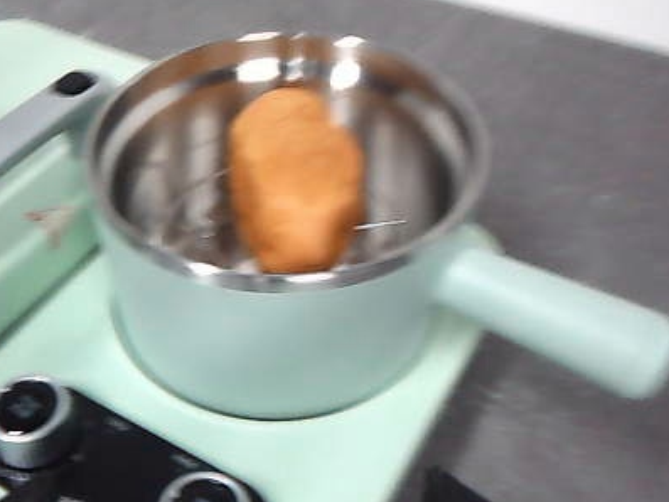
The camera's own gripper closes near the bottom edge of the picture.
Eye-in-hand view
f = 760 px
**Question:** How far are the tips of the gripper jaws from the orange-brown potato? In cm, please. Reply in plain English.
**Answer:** Straight-line range from the fingertips to the orange-brown potato: 19.0 cm.

